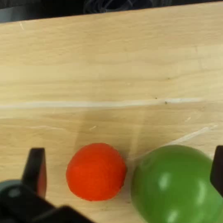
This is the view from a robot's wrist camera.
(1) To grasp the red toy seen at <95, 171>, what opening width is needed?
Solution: ~4.4 centimeters
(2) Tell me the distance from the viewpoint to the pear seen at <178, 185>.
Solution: ~19.7 centimeters
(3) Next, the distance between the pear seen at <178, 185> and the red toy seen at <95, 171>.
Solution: ~5.6 centimeters
